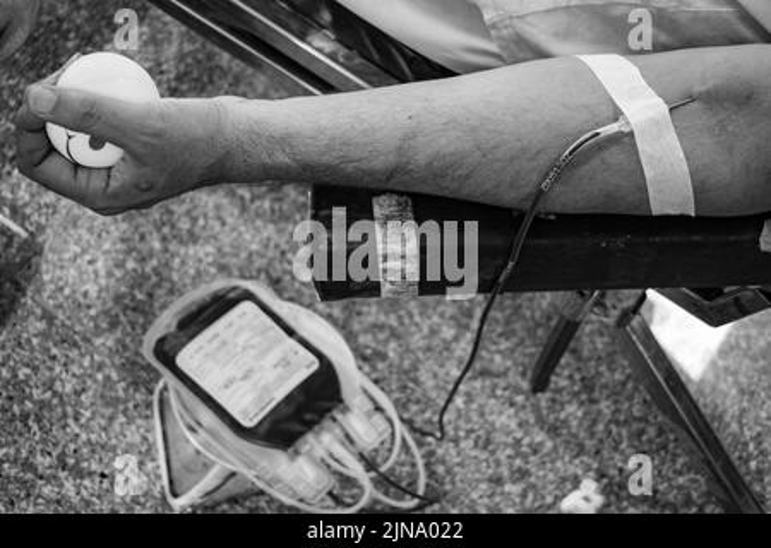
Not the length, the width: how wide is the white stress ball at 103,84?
Roughly 2.7 in.
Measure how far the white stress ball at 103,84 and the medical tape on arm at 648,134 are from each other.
Roughly 12.3 in.
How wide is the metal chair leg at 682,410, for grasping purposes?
Roughly 1.0 in.
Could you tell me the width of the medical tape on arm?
Roughly 0.9 in.
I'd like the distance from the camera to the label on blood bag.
Roughly 41.7 in.
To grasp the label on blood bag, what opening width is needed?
Roughly 3.3 in.
